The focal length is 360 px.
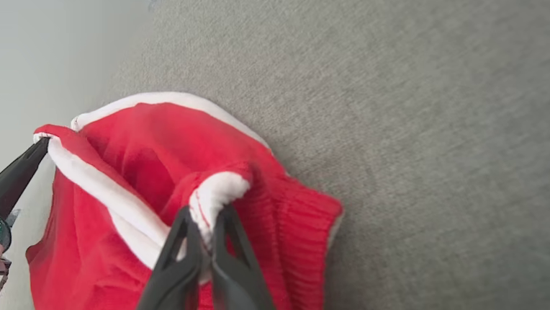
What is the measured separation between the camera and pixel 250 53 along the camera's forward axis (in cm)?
19.7

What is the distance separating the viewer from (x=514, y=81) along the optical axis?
0.11 meters

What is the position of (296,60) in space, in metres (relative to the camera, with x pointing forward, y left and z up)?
(0.173, -0.009, 0.044)

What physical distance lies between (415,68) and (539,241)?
2.49 inches

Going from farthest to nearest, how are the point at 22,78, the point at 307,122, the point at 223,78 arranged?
1. the point at 22,78
2. the point at 223,78
3. the point at 307,122

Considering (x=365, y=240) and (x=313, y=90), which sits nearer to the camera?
(x=365, y=240)

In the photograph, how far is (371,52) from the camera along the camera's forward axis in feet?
0.48

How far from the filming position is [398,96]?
5.21 inches

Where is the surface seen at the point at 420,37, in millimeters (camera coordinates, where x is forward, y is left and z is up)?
(133, -48, 39)

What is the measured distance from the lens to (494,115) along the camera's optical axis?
4.37 inches

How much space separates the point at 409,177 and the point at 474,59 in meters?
0.04

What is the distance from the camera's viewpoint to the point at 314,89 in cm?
16.0

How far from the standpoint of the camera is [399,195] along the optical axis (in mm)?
122

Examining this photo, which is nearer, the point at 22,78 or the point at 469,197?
the point at 469,197

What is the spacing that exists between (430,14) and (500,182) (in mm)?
61

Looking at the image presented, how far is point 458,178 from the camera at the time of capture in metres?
0.11

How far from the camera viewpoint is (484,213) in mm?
106

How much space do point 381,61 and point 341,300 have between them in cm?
8.6

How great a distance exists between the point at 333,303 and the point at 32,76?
2.221ft

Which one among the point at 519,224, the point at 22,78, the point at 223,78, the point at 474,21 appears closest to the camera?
the point at 519,224

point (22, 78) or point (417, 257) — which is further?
point (22, 78)

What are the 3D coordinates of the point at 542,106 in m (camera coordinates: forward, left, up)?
(0.104, -0.067, 0.012)

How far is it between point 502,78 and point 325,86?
0.201ft
